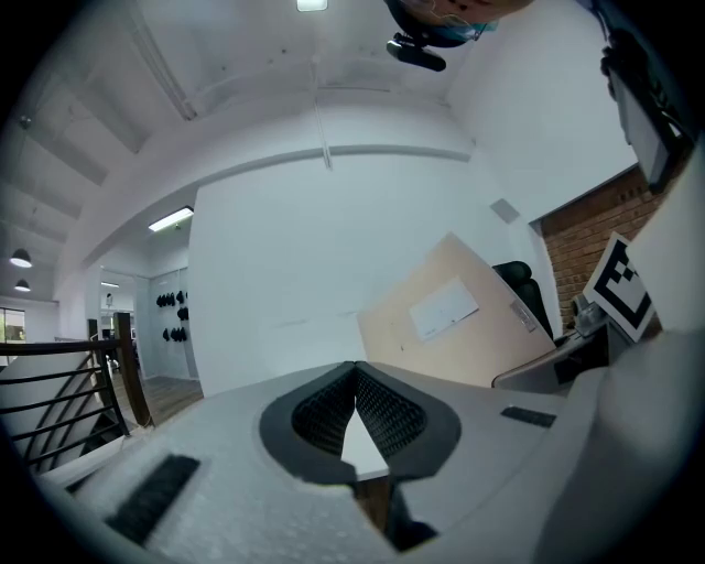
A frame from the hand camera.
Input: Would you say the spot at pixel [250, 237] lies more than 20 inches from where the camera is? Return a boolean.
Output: True
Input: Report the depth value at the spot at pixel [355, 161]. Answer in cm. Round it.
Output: About 103 centimetres.
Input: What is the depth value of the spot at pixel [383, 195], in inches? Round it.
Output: About 39 inches.
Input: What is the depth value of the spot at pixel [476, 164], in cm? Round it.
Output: About 111 centimetres.
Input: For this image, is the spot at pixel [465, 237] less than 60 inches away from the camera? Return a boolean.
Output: True
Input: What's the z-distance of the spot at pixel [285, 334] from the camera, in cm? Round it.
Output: About 83 centimetres.
